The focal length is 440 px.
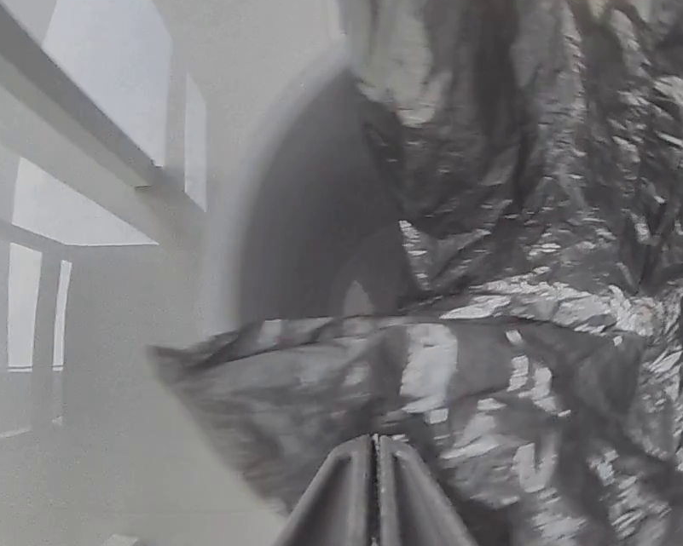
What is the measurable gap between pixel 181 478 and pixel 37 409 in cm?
14.8

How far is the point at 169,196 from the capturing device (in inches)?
15.06

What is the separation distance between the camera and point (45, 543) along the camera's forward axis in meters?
0.331

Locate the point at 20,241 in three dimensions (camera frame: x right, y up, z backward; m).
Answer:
(-0.313, 0.023, -0.377)

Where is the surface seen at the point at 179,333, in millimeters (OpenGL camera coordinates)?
(-136, -53, -363)

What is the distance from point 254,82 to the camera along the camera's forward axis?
0.400 meters

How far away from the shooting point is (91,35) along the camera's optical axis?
0.417 m

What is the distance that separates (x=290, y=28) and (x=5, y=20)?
293mm

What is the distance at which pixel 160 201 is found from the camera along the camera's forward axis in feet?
1.252

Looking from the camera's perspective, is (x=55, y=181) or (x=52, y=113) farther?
(x=55, y=181)

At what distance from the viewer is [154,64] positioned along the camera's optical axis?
0.407 metres

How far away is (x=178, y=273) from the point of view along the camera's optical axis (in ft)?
1.217

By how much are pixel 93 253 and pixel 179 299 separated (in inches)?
3.80

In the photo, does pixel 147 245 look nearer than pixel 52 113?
No

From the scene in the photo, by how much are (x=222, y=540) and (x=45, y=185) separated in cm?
36.4

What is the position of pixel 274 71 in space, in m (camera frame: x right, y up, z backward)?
(-0.067, 0.195, -0.402)

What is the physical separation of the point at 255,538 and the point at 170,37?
0.483 m

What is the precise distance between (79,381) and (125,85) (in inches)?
11.46

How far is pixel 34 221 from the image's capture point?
38.1 centimetres

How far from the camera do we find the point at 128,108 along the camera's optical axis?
0.399 m
